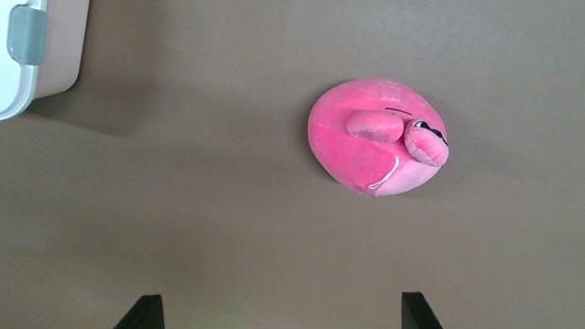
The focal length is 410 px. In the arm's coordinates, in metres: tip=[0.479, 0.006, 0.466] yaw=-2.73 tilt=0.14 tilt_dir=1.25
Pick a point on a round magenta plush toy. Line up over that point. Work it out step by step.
Round magenta plush toy: at (377, 137)
Going straight down, the gripper lands at: (325, 138)
Gap right in the image ≈ 0.060 m
Gap up in the image ≈ 0.017 m
Image right, in the arm's axes = (cos(yaw), sin(yaw)) = (cos(-2.73), sin(-2.73)) = (-0.916, -0.400)
Image up, in the arm's axes = (-sin(yaw), cos(yaw)) = (0.400, -0.916)
Move = gap right * image right + gap up * image up = 0.060 * (-0.916, -0.400) + 0.017 * (0.400, -0.916) = (-0.048, -0.040) m
Goal = tip + move = (0.479, 0.006) + (-0.048, -0.040) = (0.431, -0.034) m
Length of the move = sqrt((-0.048)^2 + (-0.040)^2) = 0.062 m
Lined up before the move (within 0.02 m)? 0.062 >= 0.02, so no
